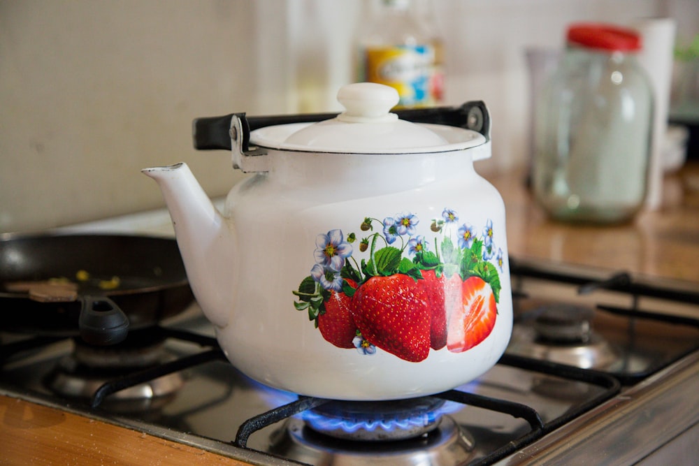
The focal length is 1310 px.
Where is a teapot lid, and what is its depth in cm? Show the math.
Pixel: (365, 128)
Opposite edges: (254, 130), (485, 139)
Size in the image = √((485 − 254)² + (139 − 130)²) = 231 px
Actual size ≈ 15.8 cm
Depth = focal length × actual size ÷ size in the image = 1310 × 15.8 ÷ 231 = 89.6 cm
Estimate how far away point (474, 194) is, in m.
0.888
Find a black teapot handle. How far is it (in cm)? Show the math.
Pixel: (431, 115)
Opposite edges: (192, 132), (488, 113)
Size in the image = √((488 − 192)² + (132 − 113)²) = 297 px
Actual size ≈ 22.0 cm
Depth = focal length × actual size ÷ size in the image = 1310 × 22.0 ÷ 297 = 97.0 cm
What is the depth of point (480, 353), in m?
0.891
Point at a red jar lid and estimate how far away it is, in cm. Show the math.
Pixel: (604, 37)
Opposite edges: (567, 32), (640, 42)
Size in the image = √((640 − 567)² + (42 − 32)²) = 74 px
Actual size ≈ 8.6 cm
Depth = focal length × actual size ÷ size in the image = 1310 × 8.6 ÷ 74 = 152.2 cm
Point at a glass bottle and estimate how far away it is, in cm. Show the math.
Pixel: (594, 128)
Opposite edges: (586, 221), (604, 25)
Size in the image = √((604 − 586)² + (221 − 25)²) = 197 px
Actual size ≈ 23.3 cm
Depth = focal length × actual size ÷ size in the image = 1310 × 23.3 ÷ 197 = 154.9 cm
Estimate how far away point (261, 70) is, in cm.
140.1
